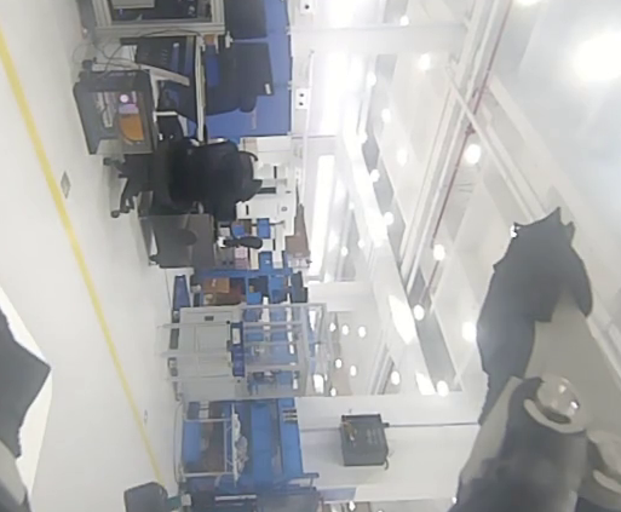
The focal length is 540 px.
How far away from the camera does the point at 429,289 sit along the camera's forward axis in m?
8.485

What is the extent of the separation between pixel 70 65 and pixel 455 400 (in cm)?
689.4

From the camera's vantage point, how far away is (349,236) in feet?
26.093

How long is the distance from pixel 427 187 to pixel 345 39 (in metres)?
2.399

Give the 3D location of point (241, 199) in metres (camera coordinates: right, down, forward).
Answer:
(-0.645, -0.528, 4.713)

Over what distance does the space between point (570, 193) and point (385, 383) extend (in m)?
4.001

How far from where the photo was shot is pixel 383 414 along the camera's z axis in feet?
26.052

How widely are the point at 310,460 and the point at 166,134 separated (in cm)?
519.3

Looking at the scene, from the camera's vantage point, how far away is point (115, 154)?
152.02 inches

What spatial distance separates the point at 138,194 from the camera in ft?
13.432

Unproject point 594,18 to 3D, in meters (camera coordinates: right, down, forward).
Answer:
(2.737, -2.364, 5.481)

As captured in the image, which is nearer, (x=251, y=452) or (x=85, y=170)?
(x=85, y=170)

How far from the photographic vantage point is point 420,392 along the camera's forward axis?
333.48 inches

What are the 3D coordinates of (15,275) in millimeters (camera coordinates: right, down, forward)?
(-1322, 78, 2267)

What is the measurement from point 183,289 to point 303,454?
2.781 metres

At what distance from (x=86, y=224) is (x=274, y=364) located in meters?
4.382

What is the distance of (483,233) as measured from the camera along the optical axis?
731.0 centimetres

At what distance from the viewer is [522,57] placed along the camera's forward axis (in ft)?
21.531

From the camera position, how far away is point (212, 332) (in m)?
6.644

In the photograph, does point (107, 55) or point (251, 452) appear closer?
point (107, 55)
